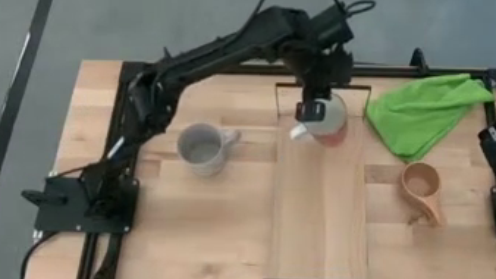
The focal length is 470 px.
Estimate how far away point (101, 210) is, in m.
0.957
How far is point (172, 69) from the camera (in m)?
0.728
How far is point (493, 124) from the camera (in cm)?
84.4
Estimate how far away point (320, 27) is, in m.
0.780
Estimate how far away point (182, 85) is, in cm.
73.6
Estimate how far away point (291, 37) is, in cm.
74.1
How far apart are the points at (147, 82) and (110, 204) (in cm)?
30.5
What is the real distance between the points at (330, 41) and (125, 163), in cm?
44.4
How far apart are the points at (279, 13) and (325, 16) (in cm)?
8.0
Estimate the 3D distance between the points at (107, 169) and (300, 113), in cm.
37.7
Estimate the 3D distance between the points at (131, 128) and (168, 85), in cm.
12.9
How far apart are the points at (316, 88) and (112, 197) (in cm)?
46.5
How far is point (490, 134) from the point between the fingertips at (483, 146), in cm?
12.4
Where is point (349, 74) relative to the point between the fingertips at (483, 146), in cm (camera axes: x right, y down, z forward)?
-20.6, -13.0, 9.3
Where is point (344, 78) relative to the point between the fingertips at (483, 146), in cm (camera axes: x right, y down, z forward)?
-21.7, -12.2, 9.1
